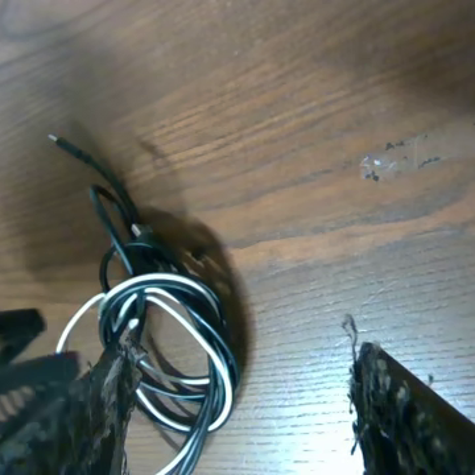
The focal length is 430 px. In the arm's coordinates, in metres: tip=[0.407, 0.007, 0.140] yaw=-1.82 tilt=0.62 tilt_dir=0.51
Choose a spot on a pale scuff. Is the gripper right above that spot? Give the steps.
Pale scuff: pixel (449, 139)
Spot straight below the gripper: (358, 303)
Offset right in the image: about 0.044 m
Offset up in the image: about 0.082 m
Image right, in the arm's axes = (cos(yaw), sin(yaw)) = (cos(-1.82), sin(-1.82)) = (-0.247, -0.969)
Image up, in the arm's axes = (-sin(yaw), cos(yaw)) = (0.969, -0.247)
Move = offset right * image right + offset up * image up = 0.044 * (-0.247, -0.969) + 0.082 * (0.969, -0.247) = (0.069, -0.063) m
Goal = tip + move = (0.407, 0.007) + (0.069, -0.063) = (0.476, -0.056) m
Length of the move = sqrt(0.069^2 + (-0.063)^2) = 0.093 m
Lined up (within 0.02 m)? 0.093 >= 0.02, so no
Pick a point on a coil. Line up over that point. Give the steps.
Coil: pixel (168, 346)
Spot straight below the gripper: (358, 303)
Offset right in the image: about -0.124 m
Offset up in the image: about -0.039 m
Image right, in the arm's axes = (cos(yaw), sin(yaw)) = (cos(-1.82), sin(-1.82)) = (-0.247, -0.969)
Image up, in the arm's axes = (-sin(yaw), cos(yaw)) = (0.969, -0.247)
Move = offset right * image right + offset up * image up = -0.124 * (-0.247, -0.969) + (-0.039) * (0.969, -0.247) = (-0.007, 0.130) m
Goal = tip + move = (0.407, 0.007) + (-0.007, 0.130) = (0.400, 0.137) m
Length of the move = sqrt((-0.007)^2 + 0.130^2) = 0.130 m
Already lined up (within 0.02 m)? 0.130 >= 0.02, so no
